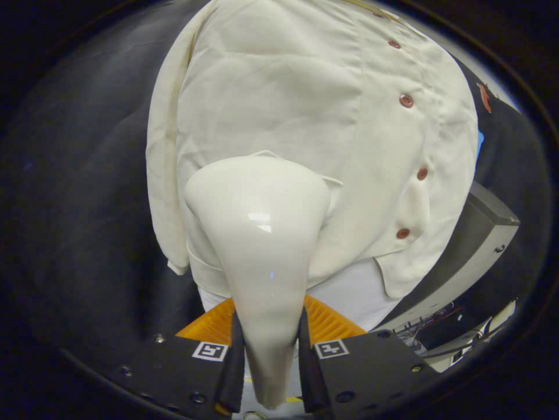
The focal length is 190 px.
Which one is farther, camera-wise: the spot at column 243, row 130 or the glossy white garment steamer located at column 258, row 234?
The spot at column 243, row 130
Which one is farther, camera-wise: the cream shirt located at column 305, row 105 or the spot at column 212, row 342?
The cream shirt located at column 305, row 105
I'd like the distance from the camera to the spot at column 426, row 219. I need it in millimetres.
138 mm
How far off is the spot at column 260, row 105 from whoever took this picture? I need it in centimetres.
10.8 cm
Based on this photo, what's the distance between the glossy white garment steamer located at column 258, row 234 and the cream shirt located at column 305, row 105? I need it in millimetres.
103 mm
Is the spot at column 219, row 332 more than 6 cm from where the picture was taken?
Yes
